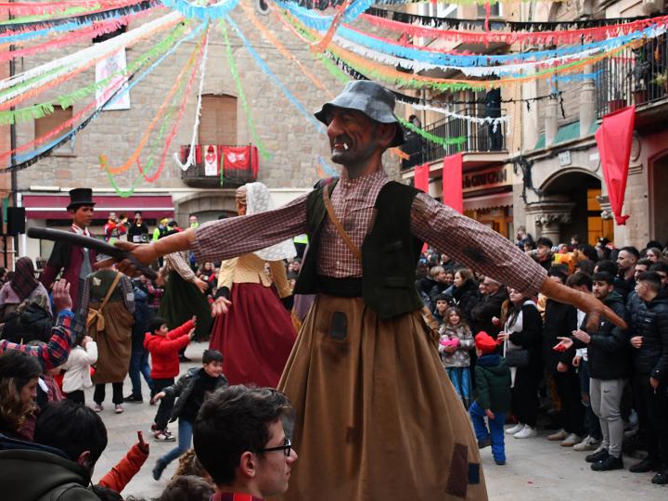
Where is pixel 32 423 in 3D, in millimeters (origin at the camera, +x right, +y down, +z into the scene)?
(-1304, 750, 3480)

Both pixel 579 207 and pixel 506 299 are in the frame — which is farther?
pixel 579 207

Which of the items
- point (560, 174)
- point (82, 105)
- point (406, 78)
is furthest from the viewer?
point (82, 105)

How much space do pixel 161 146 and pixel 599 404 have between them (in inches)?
729

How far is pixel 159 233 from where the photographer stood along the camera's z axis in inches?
636

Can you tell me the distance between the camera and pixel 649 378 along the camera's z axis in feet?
21.9

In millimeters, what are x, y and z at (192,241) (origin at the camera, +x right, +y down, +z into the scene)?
(-600, -37, 3444)

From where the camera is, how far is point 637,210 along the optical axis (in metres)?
14.5

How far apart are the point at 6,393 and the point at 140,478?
3.34 m

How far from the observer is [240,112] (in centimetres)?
2501

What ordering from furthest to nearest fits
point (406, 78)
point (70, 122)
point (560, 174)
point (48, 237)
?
point (560, 174) → point (70, 122) → point (406, 78) → point (48, 237)

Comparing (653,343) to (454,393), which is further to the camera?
(653,343)

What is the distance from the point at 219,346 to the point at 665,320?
354 cm

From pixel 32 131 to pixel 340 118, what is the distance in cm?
2137

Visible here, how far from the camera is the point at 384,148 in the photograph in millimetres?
3583

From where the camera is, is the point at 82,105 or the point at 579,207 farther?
the point at 82,105

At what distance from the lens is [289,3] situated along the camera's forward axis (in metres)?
8.43

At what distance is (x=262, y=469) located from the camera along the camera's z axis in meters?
2.57

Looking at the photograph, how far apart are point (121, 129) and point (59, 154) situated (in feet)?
6.28

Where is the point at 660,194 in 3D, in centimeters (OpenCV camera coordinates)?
(554, -95, 1423)

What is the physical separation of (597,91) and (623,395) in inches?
383

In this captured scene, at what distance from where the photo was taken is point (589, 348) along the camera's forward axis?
7023 millimetres

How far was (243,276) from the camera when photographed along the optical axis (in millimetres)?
5518
